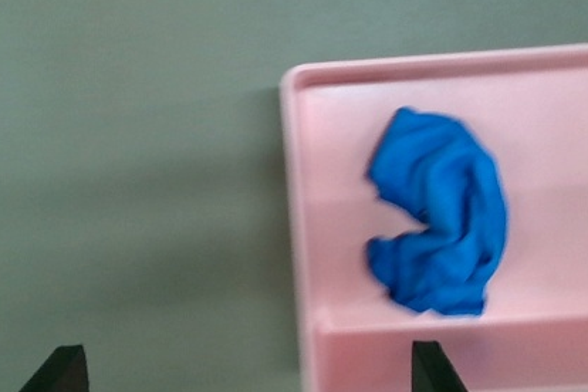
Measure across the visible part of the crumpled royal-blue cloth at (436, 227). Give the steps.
Real size ~ 15.9 cm
Endpoints: (435, 311), (439, 114)
Apparent size = sqrt((439 - 435)**2 + (311 - 114)**2) = 197 px
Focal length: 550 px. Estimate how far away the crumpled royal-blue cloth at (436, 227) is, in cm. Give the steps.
Depth = focal length * real size / apparent size = 550 * 15.9 / 197 = 44.4 cm
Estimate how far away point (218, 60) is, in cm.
45.3
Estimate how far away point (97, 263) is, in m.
0.480
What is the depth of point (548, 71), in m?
0.444
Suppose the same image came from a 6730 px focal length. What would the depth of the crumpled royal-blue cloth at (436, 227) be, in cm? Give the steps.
Depth = focal length * real size / apparent size = 6730 * 15.9 / 197 = 543.2 cm
